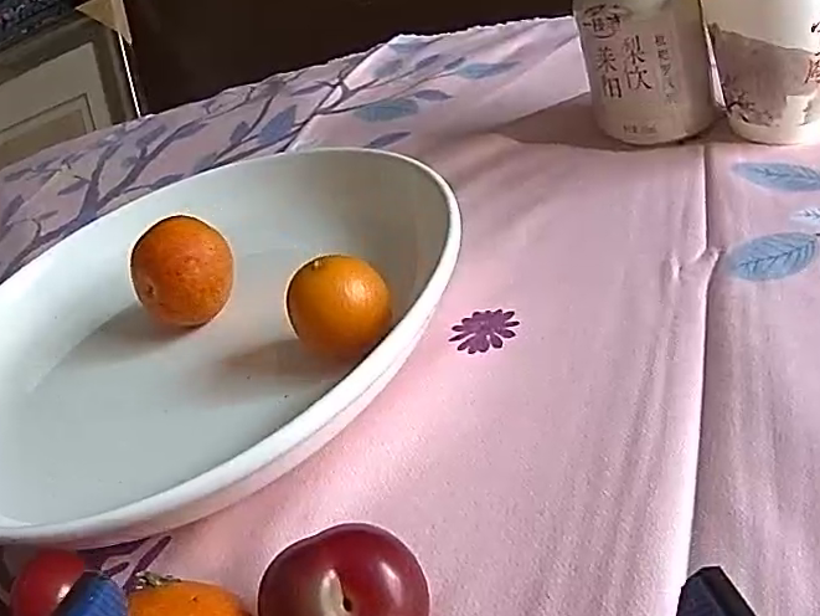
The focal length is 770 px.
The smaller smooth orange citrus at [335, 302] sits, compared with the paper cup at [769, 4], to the left in the photo.
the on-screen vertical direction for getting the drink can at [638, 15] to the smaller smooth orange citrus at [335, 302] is down
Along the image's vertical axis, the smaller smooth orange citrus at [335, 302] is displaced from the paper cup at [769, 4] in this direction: down.
